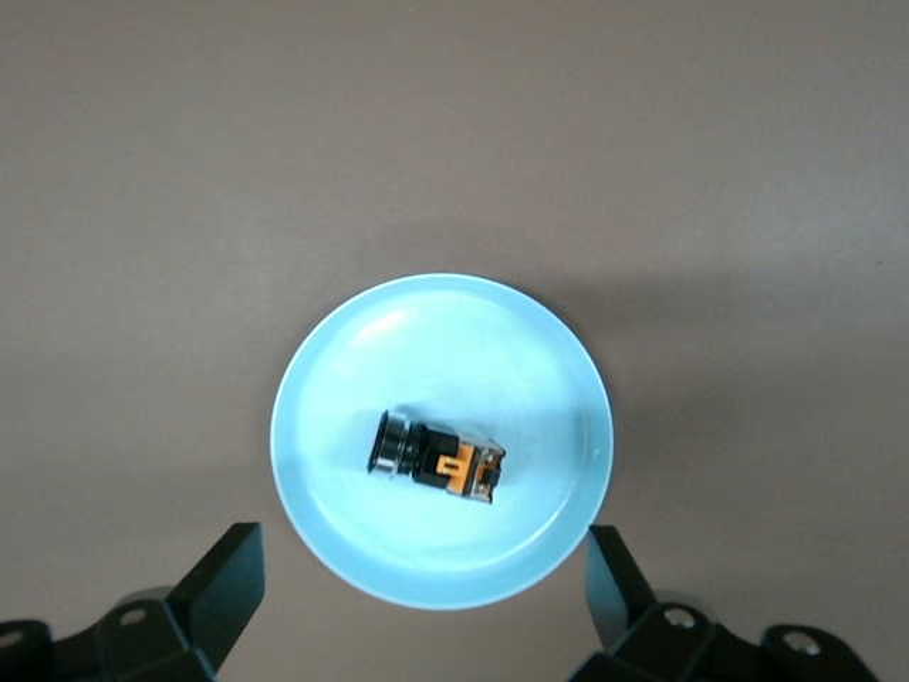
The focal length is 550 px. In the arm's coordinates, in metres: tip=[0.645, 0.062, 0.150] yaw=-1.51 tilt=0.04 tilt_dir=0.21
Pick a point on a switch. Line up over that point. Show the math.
Switch: pixel (442, 458)
Where the gripper would land: (440, 459)
Error right in the image ≈ 0.000 m
Error up in the image ≈ 0.001 m
Image right, in the arm's axes = (cos(yaw), sin(yaw)) = (cos(-1.51), sin(-1.51)) = (0.061, -0.998)
Image up, in the arm's axes = (-sin(yaw), cos(yaw)) = (0.998, 0.061)
Move = error right × image right + error up × image up = 0.000 × (0.061, -0.998) + 0.001 × (0.998, 0.061) = (0.001, 0.000) m
Target = tip + move = (0.645, 0.062) + (0.001, 0.000) = (0.646, 0.062) m
Length of the move = √(0.001² + 0.000²) = 0.001 m
Lined up to begin with (within 0.02 m)? 0.001 < 0.02, so yes
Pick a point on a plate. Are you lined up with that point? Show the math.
Plate: pixel (428, 357)
Where the gripper would land: (440, 459)
Error right in the image ≈ -0.007 m
Error up in the image ≈ 0.050 m
Image right, in the arm's axes = (cos(yaw), sin(yaw)) = (cos(-1.51), sin(-1.51)) = (0.061, -0.998)
Image up, in the arm's axes = (-sin(yaw), cos(yaw)) = (0.998, 0.061)
Move = error right × image right + error up × image up = -0.007 × (0.061, -0.998) + 0.050 × (0.998, 0.061) = (0.049, 0.010) m
Target = tip + move = (0.645, 0.062) + (0.049, 0.010) = (0.694, 0.072) m
Length of the move = √(0.049² + 0.010²) = 0.050 m
Lined up (within 0.02 m)? 0.050 ≥ 0.02, so no
